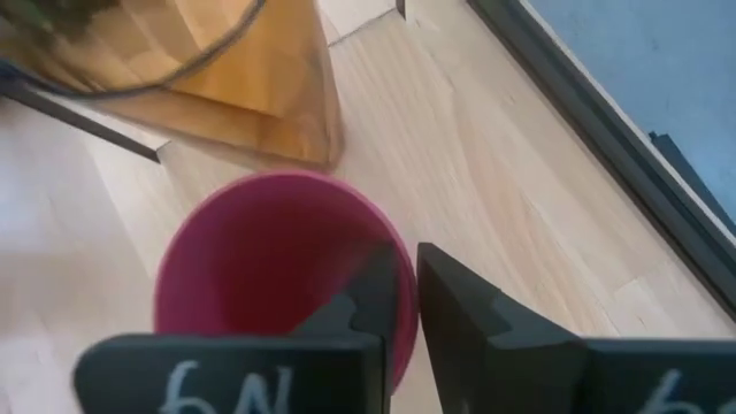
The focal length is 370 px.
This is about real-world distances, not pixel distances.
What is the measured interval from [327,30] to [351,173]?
144mm

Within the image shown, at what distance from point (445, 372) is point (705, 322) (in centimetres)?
25.9

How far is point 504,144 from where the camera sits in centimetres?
27.2

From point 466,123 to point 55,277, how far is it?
1.108 ft

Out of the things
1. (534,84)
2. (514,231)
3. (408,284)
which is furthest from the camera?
(534,84)

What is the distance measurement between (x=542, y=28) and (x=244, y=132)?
243mm

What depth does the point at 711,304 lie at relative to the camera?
0.774ft

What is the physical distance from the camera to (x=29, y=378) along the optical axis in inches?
11.19

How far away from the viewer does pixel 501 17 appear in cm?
28.6

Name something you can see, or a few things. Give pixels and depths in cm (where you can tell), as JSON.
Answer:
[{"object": "amber tumbler", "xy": [207, 79]}, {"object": "red cup", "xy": [265, 276], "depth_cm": 13.9}]

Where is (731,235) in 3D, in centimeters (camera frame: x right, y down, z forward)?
(22.8, 1.8, 23.1)

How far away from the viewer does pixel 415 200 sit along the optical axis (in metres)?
0.231

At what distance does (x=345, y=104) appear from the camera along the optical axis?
24.9cm

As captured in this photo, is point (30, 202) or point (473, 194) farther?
point (30, 202)

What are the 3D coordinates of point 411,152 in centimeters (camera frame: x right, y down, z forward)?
(2.9, -3.4, 23.8)

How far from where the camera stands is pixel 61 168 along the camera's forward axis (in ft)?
1.036

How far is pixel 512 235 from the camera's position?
0.731 feet

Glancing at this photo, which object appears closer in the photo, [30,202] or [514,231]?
[514,231]
